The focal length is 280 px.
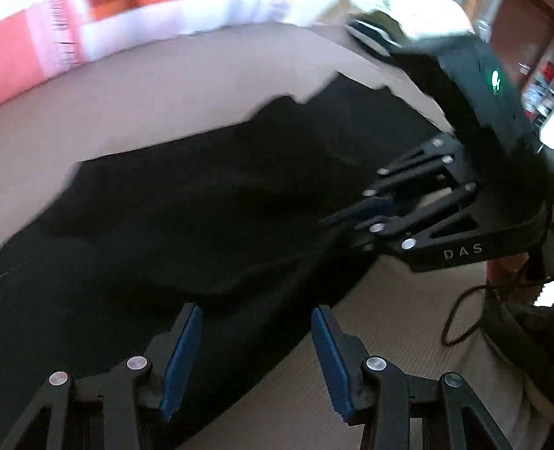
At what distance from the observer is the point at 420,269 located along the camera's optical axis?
0.460 feet

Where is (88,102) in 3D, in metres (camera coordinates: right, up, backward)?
(-0.248, 0.170, -0.282)

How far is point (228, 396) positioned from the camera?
146mm

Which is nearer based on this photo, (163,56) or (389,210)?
(389,210)

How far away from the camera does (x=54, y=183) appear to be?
8.07 inches

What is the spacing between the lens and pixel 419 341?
0.636 ft

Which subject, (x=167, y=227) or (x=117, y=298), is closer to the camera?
(x=117, y=298)

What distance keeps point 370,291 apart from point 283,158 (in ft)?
0.50

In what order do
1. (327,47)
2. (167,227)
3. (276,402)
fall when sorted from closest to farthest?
(276,402) < (167,227) < (327,47)

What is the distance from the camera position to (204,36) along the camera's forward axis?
45.7cm

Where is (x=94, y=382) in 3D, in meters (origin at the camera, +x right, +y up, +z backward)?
(-0.056, -0.049, -0.061)

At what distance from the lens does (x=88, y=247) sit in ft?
0.57

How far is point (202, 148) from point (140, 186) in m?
0.07

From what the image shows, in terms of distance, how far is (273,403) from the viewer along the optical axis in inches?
5.92

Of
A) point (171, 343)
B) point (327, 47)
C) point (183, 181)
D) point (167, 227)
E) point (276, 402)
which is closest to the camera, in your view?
point (171, 343)

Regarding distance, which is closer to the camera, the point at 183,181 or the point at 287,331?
the point at 287,331

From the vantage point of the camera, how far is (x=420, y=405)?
2.41 inches

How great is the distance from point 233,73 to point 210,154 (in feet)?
0.68

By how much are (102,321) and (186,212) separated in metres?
0.11

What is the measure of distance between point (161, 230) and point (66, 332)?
107mm

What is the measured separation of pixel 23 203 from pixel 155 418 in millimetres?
260

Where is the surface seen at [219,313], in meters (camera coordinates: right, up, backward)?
(-0.038, -0.058, -0.173)

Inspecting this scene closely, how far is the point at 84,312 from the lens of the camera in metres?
0.15
